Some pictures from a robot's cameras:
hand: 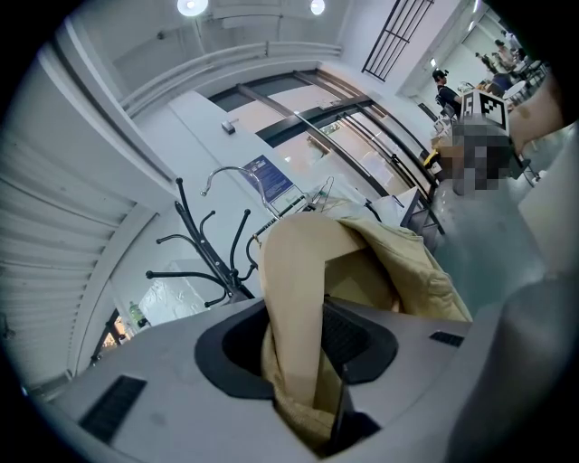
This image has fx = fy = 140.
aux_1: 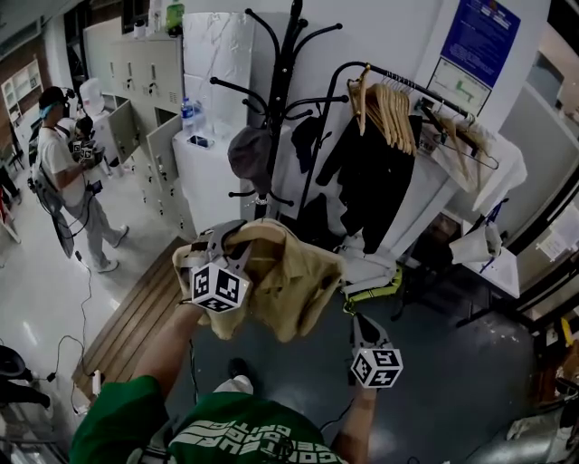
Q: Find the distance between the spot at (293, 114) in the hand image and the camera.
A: The distance between the lens and the spot at (293, 114) in the hand image is 1.8 metres.
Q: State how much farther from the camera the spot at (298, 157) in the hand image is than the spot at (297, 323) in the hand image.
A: The front-to-back separation from the spot at (297, 323) in the hand image back to the spot at (298, 157) in the hand image is 1.7 metres.
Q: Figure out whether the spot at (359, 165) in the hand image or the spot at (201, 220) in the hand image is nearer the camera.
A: Between the spot at (201, 220) in the hand image and the spot at (359, 165) in the hand image, the one closer to the camera is the spot at (201, 220) in the hand image.
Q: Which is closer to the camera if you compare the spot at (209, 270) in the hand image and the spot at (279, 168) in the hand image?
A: Between the spot at (209, 270) in the hand image and the spot at (279, 168) in the hand image, the one more in the foreground is the spot at (209, 270) in the hand image.
